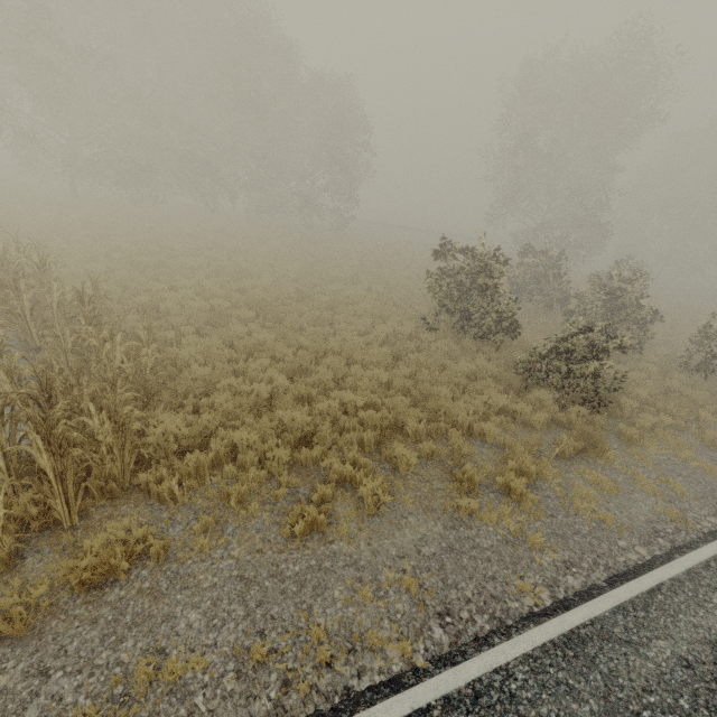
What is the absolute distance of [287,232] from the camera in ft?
90.7

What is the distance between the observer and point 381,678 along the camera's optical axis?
3.80 m

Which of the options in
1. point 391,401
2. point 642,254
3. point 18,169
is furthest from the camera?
point 642,254

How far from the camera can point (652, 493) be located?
7.29m

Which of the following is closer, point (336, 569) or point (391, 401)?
point (336, 569)

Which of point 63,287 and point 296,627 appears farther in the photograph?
point 63,287

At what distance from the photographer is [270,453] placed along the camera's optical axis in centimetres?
618

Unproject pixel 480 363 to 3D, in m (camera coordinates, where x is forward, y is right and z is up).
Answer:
(11.62, 3.94, -0.16)

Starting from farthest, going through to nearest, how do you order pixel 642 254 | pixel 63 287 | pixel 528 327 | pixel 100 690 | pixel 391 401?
pixel 642 254, pixel 528 327, pixel 63 287, pixel 391 401, pixel 100 690

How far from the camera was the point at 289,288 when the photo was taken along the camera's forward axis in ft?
50.9

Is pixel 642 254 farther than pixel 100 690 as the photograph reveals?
Yes

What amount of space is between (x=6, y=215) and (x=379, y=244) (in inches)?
911

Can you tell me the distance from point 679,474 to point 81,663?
11063 mm

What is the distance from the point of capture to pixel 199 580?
4398 mm

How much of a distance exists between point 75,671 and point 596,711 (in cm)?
524

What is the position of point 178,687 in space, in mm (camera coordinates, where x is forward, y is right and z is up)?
(3490, -1751, -3201)

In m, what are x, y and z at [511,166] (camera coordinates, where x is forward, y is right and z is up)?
(28.00, 11.94, 15.01)

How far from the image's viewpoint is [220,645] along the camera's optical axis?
384 centimetres

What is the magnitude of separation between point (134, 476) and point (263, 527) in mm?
2362

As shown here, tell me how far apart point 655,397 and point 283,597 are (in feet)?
42.8

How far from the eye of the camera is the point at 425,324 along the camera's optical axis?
14469 mm

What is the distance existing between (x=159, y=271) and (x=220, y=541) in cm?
1248

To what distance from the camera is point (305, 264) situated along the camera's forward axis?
19828mm
